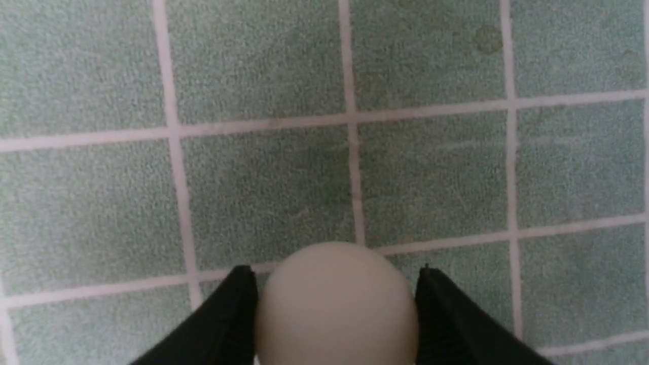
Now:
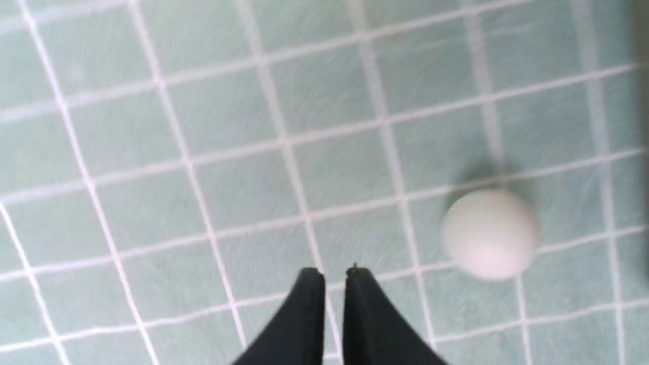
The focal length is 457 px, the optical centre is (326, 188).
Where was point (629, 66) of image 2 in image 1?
out of view
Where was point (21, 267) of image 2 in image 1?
out of view
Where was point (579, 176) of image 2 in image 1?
[622, 356]
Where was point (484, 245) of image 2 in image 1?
out of view
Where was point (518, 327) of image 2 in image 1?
out of view
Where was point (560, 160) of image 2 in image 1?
[601, 332]
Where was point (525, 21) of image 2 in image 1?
[575, 132]
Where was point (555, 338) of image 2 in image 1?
out of view
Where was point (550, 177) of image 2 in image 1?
[587, 356]
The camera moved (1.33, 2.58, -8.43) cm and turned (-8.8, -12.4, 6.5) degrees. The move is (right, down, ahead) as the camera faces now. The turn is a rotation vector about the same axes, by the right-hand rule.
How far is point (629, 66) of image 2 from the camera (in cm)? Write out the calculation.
Same point in image 1: out of view, so can't triangulate
Estimated depth ≈ 20.3 cm
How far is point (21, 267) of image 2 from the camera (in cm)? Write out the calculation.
Same point in image 1: out of view, so can't triangulate
Estimated depth ≈ 22.7 cm
